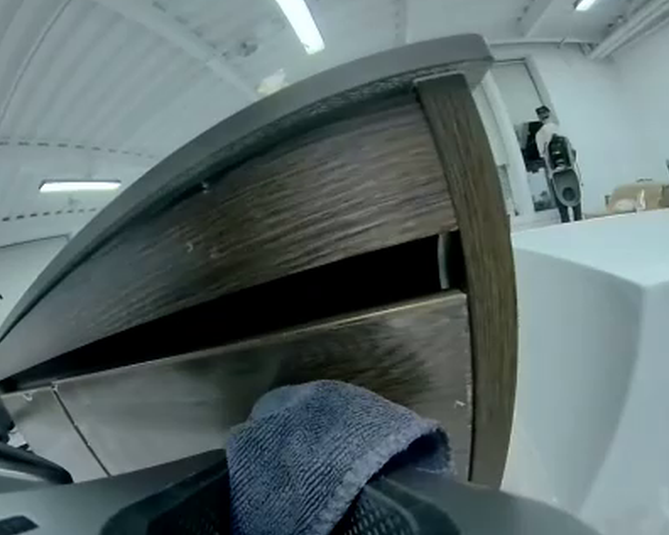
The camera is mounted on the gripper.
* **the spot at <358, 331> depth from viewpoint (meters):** 0.100
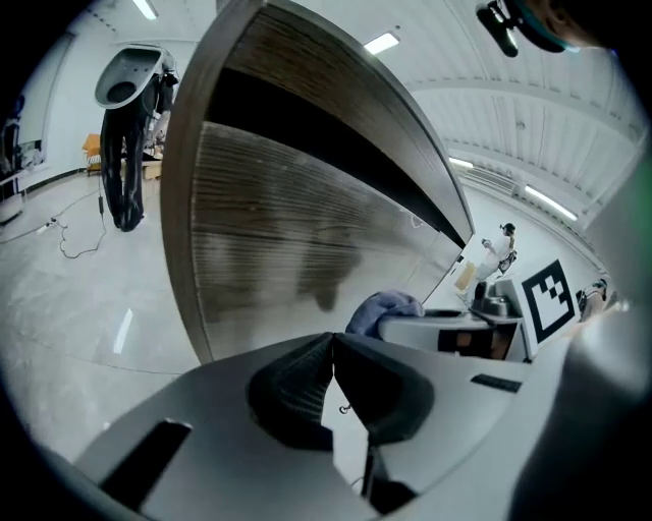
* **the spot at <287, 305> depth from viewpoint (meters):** 0.160
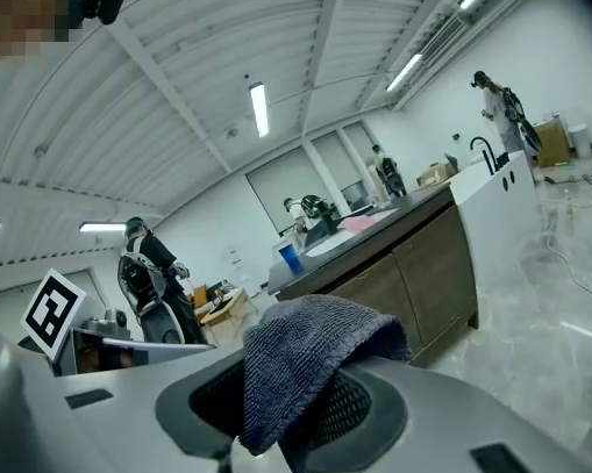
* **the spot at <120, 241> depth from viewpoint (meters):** 3.120
